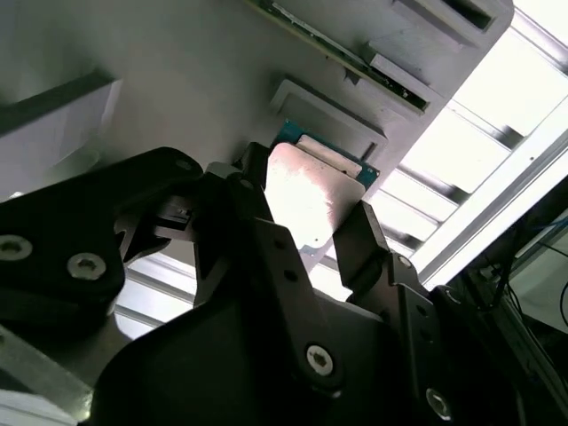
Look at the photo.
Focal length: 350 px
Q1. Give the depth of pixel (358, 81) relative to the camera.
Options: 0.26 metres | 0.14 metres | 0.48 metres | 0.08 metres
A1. 0.14 metres

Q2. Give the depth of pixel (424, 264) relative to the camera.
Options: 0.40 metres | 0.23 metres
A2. 0.23 metres

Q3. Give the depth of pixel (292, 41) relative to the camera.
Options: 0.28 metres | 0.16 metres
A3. 0.16 metres

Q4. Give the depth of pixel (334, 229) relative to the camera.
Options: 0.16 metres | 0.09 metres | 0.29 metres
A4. 0.16 metres

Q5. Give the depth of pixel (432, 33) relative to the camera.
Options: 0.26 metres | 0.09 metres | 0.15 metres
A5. 0.15 metres

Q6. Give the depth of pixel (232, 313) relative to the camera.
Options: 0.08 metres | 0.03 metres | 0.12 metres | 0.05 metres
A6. 0.08 metres

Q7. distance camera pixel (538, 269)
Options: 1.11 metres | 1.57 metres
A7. 1.11 metres

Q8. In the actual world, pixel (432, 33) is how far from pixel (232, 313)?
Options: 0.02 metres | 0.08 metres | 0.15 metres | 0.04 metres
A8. 0.15 metres

